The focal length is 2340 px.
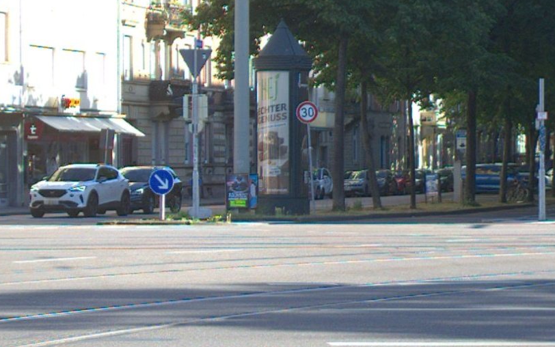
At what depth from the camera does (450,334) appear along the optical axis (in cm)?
1805

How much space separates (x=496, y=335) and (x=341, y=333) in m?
1.24

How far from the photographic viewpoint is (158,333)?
57.7 feet

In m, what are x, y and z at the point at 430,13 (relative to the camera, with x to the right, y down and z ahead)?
(4.49, -4.65, 68.50)

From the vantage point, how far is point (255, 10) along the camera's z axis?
6161 centimetres

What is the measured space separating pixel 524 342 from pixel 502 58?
62627mm

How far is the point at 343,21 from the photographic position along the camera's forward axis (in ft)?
232

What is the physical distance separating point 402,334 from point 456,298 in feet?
12.4

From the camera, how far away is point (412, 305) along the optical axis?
20720 millimetres

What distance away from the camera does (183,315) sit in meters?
19.5

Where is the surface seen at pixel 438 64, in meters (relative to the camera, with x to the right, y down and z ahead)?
(5.47, -3.68, 79.63)

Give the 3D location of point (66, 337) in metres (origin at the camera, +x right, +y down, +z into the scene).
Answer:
(-1.56, 1.21, 17.34)

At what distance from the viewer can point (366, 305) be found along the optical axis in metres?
20.7

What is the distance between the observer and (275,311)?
1981cm

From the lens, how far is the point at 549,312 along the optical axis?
788 inches
